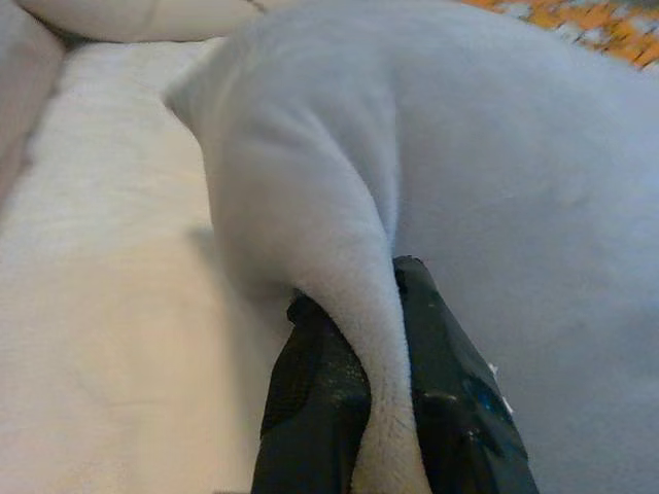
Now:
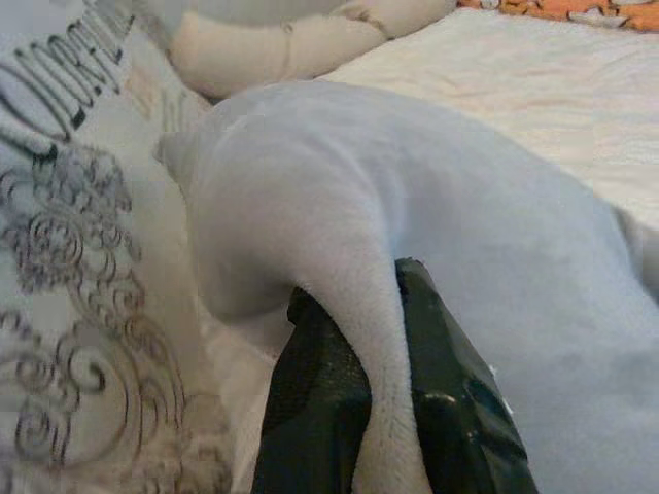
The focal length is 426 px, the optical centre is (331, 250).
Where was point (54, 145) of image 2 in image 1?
out of view
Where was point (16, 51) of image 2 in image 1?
out of view
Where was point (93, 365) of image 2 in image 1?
out of view
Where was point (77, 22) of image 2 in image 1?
out of view
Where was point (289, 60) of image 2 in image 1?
[153, 19]
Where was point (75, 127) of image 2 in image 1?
out of view
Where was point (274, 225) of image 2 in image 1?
moved
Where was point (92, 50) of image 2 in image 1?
out of view
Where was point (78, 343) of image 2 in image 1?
out of view
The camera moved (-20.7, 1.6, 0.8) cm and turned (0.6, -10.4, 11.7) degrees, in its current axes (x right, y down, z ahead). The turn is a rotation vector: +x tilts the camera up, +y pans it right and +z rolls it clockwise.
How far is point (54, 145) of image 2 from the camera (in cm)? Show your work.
Match in image 1: out of view, so can't triangulate
Depth: about 26.2 cm
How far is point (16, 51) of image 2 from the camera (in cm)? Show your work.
Match in image 1: out of view, so can't triangulate
Depth: about 29.3 cm
